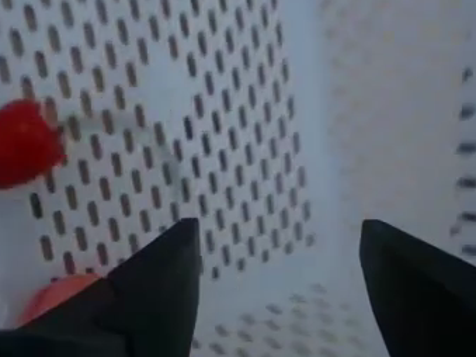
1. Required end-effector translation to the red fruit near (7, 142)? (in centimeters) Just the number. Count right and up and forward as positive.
(-8.3, 1.3, 3.9)
